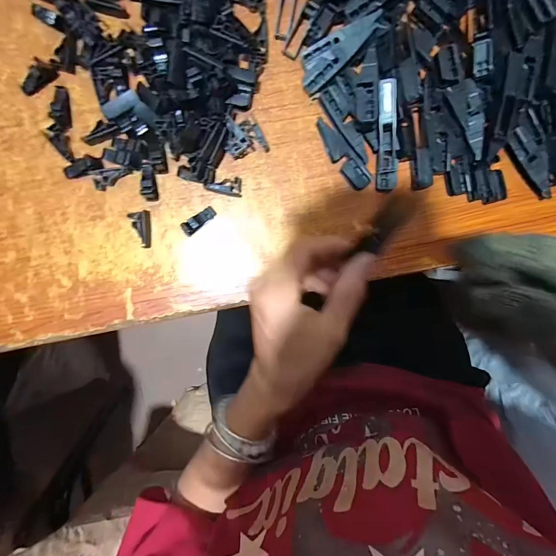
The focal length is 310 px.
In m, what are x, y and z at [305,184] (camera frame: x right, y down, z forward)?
(0.024, -0.081, 0.263)

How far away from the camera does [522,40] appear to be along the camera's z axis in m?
0.24

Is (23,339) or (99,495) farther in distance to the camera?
(99,495)

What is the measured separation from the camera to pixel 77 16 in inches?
9.16

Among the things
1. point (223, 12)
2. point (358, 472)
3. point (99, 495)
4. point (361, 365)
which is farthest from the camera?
point (99, 495)

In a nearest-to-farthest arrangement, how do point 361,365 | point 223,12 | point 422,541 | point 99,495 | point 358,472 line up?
point 422,541 → point 358,472 → point 223,12 → point 361,365 → point 99,495

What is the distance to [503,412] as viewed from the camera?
446mm

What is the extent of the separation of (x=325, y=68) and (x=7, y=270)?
306mm

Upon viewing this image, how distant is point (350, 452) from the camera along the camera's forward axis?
220mm

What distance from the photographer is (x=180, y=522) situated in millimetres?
235

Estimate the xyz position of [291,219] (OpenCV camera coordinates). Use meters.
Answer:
(0.011, -0.050, 0.264)

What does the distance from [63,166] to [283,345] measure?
22.7 centimetres

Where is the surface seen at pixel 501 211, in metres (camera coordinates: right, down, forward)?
(0.200, -0.060, 0.274)

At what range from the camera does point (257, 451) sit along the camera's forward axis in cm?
23.5

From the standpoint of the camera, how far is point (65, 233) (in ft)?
0.83

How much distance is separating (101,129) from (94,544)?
1.682ft

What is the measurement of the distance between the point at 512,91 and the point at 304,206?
7.15 inches

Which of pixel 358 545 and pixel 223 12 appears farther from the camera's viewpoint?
pixel 223 12

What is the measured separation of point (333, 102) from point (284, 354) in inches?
8.02

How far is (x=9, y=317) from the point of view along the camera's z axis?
255mm

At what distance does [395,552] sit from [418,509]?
0.088ft

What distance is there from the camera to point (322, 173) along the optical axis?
262 mm

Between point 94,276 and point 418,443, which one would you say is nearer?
point 418,443
